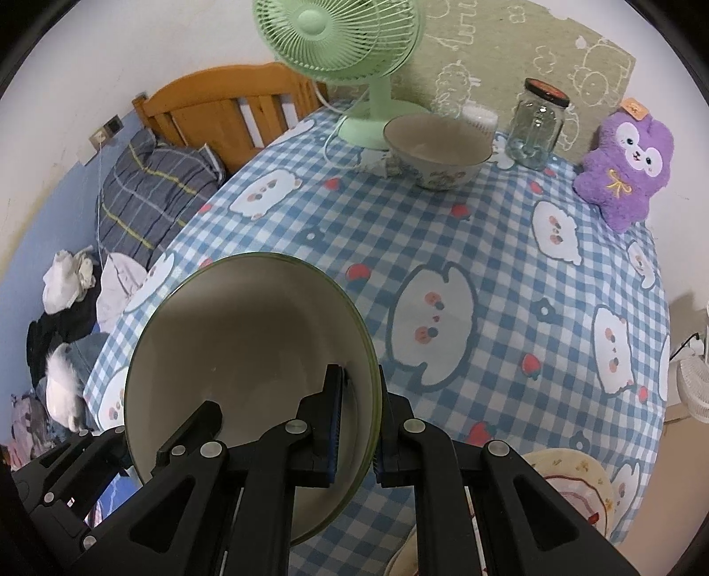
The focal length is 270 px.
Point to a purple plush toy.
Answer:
(625, 163)

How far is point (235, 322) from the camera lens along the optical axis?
14.1cm

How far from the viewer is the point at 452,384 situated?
21.1 centimetres

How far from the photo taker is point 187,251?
0.304 metres

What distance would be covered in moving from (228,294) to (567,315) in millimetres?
305

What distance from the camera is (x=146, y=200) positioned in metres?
0.655

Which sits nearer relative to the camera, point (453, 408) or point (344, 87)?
point (453, 408)

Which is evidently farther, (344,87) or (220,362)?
(344,87)

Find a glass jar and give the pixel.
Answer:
(536, 124)

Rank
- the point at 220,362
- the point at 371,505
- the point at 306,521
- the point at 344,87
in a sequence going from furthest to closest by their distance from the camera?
the point at 344,87, the point at 371,505, the point at 220,362, the point at 306,521

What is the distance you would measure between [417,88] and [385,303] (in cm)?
43.4

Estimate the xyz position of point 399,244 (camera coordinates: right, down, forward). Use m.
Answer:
(0.049, -0.062, 0.276)

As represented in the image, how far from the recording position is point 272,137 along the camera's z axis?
62.8 cm

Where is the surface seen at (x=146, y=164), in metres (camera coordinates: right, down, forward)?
(-0.788, -0.535, 0.712)

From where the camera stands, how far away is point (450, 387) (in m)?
0.210

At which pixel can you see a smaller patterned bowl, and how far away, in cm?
[437, 150], 29.7 cm

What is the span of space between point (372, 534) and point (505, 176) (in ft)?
1.470

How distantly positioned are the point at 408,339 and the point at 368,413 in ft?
0.503

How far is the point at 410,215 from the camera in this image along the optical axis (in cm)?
29.4

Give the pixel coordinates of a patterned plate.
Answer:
(571,483)

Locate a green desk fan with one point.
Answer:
(341, 48)

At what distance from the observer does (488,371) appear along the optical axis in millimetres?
212
